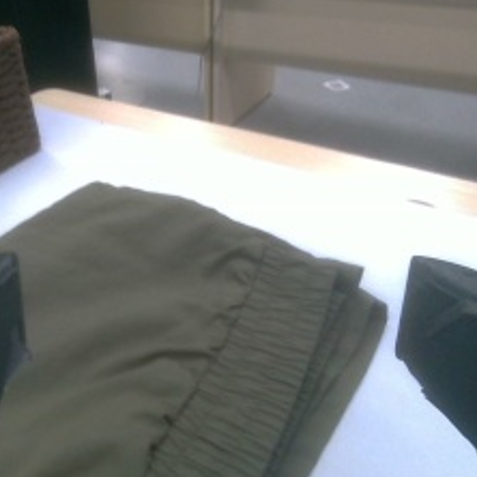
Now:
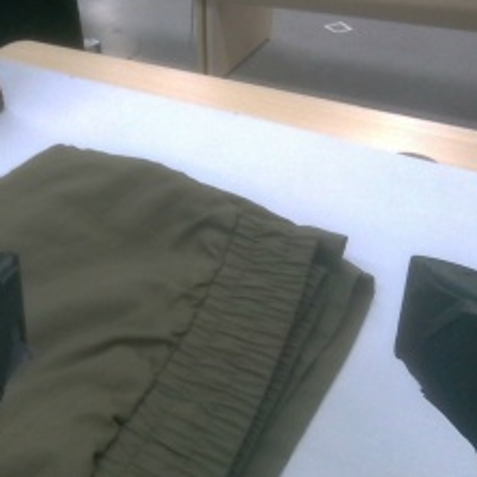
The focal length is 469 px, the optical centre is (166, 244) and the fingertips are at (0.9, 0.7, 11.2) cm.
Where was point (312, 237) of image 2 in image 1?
[332, 267]
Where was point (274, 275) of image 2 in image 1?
[299, 299]
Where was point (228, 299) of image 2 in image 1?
[259, 320]
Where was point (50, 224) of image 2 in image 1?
[92, 251]
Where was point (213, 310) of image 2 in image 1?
[246, 329]
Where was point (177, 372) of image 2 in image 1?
[216, 381]
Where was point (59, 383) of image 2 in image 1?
[108, 389]
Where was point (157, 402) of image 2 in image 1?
[200, 406]
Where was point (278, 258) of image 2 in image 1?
[302, 285]
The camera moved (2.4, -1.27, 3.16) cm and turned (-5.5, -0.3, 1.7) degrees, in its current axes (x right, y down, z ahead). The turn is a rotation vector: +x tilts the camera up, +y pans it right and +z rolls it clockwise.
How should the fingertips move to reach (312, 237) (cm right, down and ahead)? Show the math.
Match in image 1: (332, 267)
Lens distortion: small
Without the rotation = (332, 267) rotated by (5.5, 0.3, -1.7) degrees = (335, 217)
Disparity in x = 335 - 312 = 23 px
Pixels from centre = 335 - 166 = 169 px
Depth = (focal length · move right - pixels from centre · move ahead) / disparity = (469 · 2.4 - 169 · 3.16) / 23 = (1125.6 - 534.04) / 23 = 591.56 / 23 = 25.7 cm
Right of the camera = (x - centre x) · depth / focal length = (312 - 166) · 25.7 / 469 = 8.0 cm
Down from the camera = (y - centre y) · depth / focal length = (237 - 244) · 25.7 / 469 = -0.4 cm
Offset = (right, down, depth) - fingertips = (8.0, -0.4, 25.7) - (0.9, 0.7, 11.2) = (7.1, -1.1, 14.5) cm
Is that point where the fingertips would close? no
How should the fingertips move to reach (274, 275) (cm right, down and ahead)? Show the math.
Match in image 1: (299, 299)
Lens distortion: small
Without the rotation = (299, 299) rotated by (5.5, 0.3, -1.7) degrees = (302, 250)
Disparity in x = 302 - 274 = 28 px
Pixels from centre = 302 - 166 = 136 px
Depth = (focal length · move right - pixels from centre · move ahead) / disparity = (469 · 2.4 - 136 · 3.16) / 28 = (1125.6 - 429.76) / 28 = 695.84 / 28 = 24.9 cm
Right of the camera = (x - centre x) · depth / focal length = (274 - 166) · 24.9 / 469 = 5.7 cm
Down from the camera = (y - centre y) · depth / focal length = (275 - 244) · 24.9 / 469 = 1.6 cm
Offset = (right, down, depth) - fingertips = (5.7, 1.6, 24.9) - (0.9, 0.7, 11.2) = (4.8, 0.9, 13.7) cm
Is that point where the fingertips would close? no
